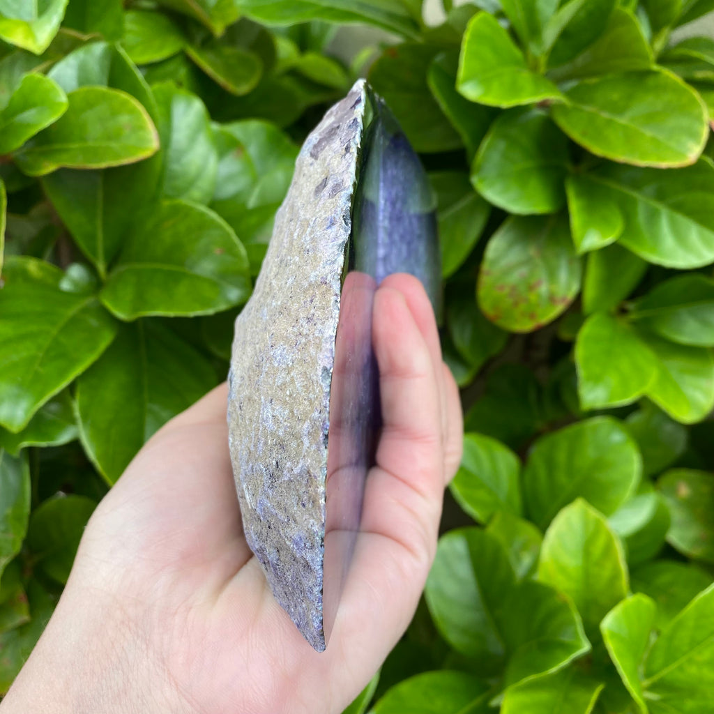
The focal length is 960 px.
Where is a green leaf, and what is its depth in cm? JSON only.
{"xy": [498, 611], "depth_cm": 33.5}
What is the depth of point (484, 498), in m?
0.366
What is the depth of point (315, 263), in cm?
22.4
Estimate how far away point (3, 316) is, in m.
0.289
